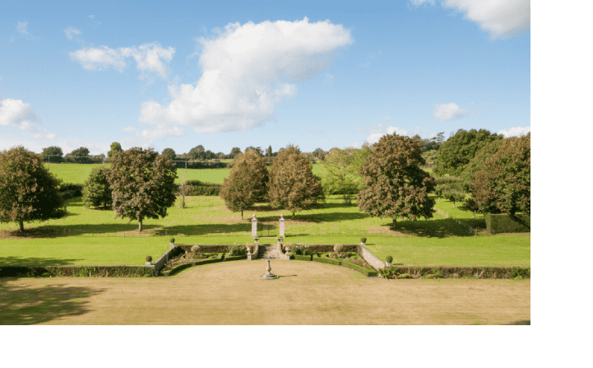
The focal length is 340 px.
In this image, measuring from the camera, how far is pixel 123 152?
48125 millimetres

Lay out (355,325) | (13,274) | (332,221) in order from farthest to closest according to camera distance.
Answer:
(332,221) → (13,274) → (355,325)

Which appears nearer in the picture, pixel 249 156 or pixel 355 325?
pixel 355 325

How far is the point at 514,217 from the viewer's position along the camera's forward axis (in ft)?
153

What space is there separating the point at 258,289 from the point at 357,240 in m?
21.5

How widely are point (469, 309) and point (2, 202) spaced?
55563 mm

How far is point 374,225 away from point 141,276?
3523 centimetres

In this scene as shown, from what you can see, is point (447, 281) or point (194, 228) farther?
point (194, 228)

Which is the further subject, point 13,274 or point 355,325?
point 13,274

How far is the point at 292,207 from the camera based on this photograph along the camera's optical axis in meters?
56.5

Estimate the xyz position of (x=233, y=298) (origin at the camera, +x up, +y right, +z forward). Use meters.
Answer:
(-7.83, -4.28, 23.02)

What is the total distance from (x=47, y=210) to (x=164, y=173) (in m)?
16.8

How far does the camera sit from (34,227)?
1976 inches

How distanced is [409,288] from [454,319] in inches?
252

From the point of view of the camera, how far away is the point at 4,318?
19094 millimetres

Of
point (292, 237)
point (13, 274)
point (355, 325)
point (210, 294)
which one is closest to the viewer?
point (355, 325)

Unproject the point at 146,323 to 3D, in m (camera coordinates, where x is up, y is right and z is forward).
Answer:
(-7.64, -8.22, 18.45)

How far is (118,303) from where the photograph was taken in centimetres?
2183

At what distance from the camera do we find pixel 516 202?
44750 mm

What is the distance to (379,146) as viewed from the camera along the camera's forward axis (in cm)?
4997

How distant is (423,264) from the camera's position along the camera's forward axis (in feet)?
102

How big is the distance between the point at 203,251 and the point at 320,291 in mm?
18607

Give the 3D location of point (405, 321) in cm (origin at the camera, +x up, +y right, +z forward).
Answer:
(-782, 623, 1912)
